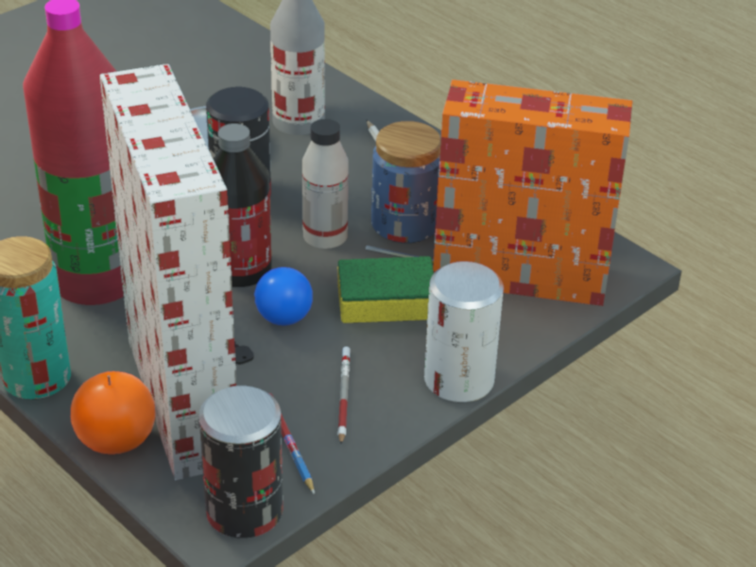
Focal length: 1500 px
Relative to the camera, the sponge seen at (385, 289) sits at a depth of 1.47 m.
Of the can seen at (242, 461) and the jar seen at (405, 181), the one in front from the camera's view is the can.
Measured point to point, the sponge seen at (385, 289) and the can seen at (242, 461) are 0.33 m apart.
